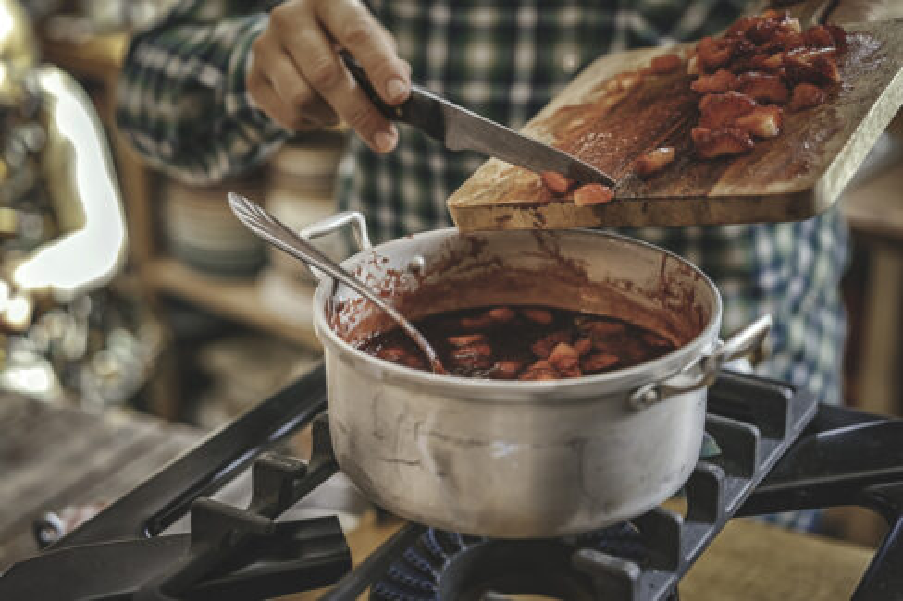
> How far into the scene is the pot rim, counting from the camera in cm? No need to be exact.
74
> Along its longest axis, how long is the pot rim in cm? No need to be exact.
21
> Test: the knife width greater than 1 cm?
yep
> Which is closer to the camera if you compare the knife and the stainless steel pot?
stainless steel pot
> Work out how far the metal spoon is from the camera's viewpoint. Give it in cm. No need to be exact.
86
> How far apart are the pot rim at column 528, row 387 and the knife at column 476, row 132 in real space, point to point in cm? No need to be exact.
26
